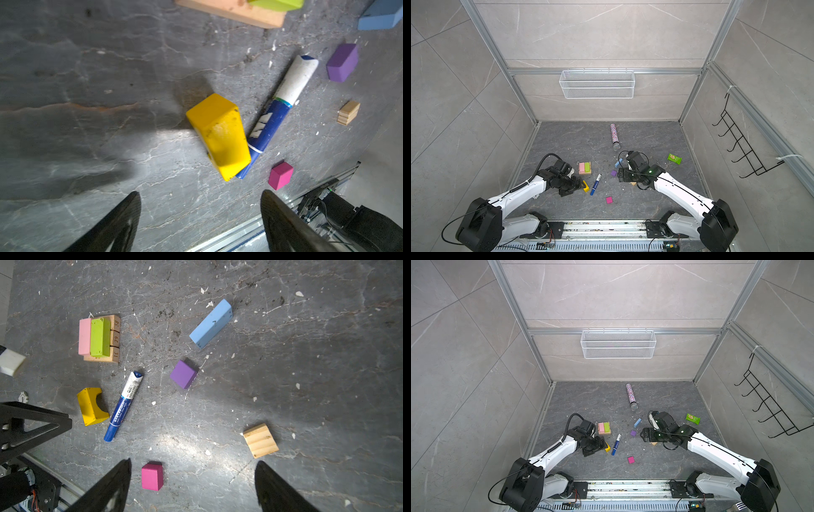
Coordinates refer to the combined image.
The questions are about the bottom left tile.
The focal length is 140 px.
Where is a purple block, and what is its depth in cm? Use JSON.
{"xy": [183, 374], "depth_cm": 20.3}
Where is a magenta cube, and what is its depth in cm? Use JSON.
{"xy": [152, 475], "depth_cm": 21.6}
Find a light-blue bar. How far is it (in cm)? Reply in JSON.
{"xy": [211, 323], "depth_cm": 17.8}
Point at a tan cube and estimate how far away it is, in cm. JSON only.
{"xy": [260, 440], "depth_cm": 16.9}
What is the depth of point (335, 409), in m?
0.158
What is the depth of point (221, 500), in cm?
19.6
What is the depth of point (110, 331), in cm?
25.1
